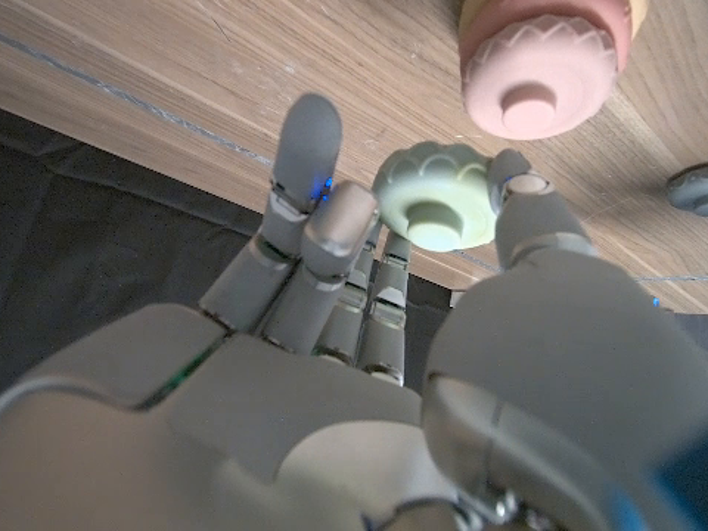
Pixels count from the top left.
Measured from the camera, the closer of the green disk at x=440, y=198 and the surface at x=273, y=152 is the green disk at x=440, y=198.
A string stretched from the surface at x=273, y=152 to the green disk at x=440, y=198 would measure 358 millimeters.
From where the picture was taken, the surface at x=612, y=226 is about 393 millimeters away.
The front-to-back separation from the surface at x=117, y=33 back to the surface at x=670, y=227 is 57 millimeters.
Of the surface at x=142, y=278 and the surface at x=337, y=95, the one sitting further away is the surface at x=142, y=278.
The distance between the lens and the surface at x=655, y=102 is 226 millimeters.
